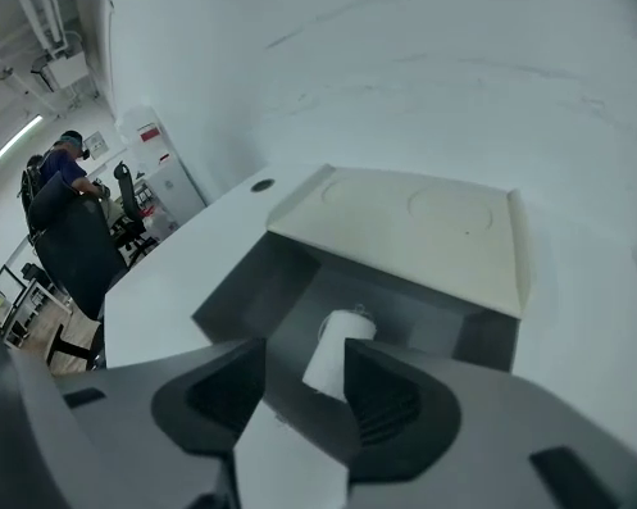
Need the closer of the point at (168,125) and the point at (212,253) to the camera.
Answer:
For the point at (168,125) versus the point at (212,253), closer to the camera is the point at (212,253).
Tell me how far it is between the point at (212,253) and the point at (337,341). Answer in centimetres.
Answer:
The point at (212,253) and the point at (337,341) sit about 28.0 centimeters from each other.
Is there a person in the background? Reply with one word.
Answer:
Yes
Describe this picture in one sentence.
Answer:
A gripper with two dark fingers reaches toward a white roll-like object in an open box on a white table, with a person and black office chairs in the background.
the point at (310,219) further than 10 centimeters from cam
(yes/no)
Answer:
yes
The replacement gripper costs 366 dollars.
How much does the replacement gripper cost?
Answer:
The replacement gripper costs 366 dollars.
Depth-wise, how much farther is the point at (397,321) than the point at (337,341), in centimetres?
Answer:
The depth of the point at (397,321) exceeds that of the point at (337,341) by 3.9 centimeters.
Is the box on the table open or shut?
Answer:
The box is open.
